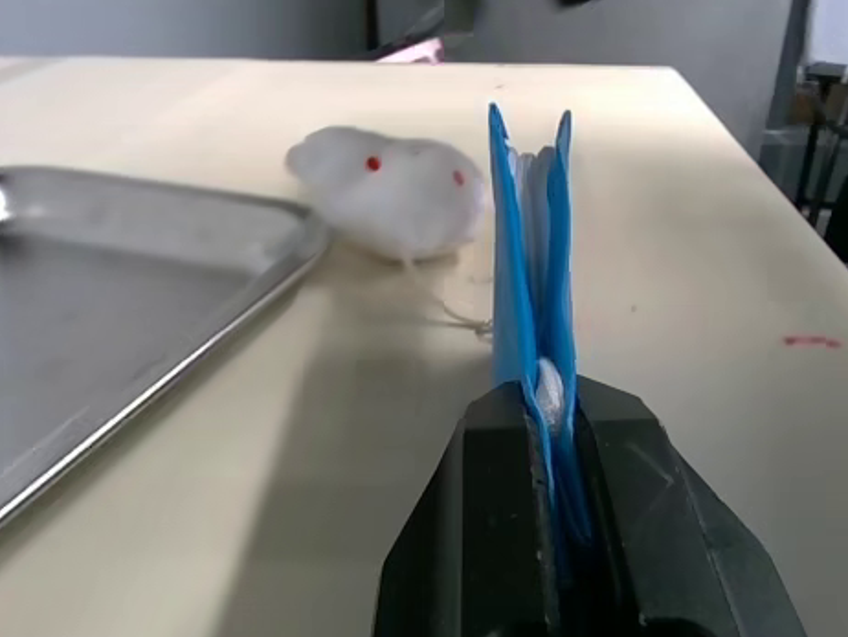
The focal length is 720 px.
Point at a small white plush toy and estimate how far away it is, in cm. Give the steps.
Location: (406, 197)
Opposite edges: (290, 148), (479, 226)
Apparent size = √((479 − 290)² + (226 − 148)²) = 204 px
Actual size ≈ 8.3 cm
Depth = focal length × actual size ÷ apparent size = 720 × 8.3 ÷ 204 = 29.3 cm
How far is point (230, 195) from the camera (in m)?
0.318
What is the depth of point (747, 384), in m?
0.233
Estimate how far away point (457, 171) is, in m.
0.296
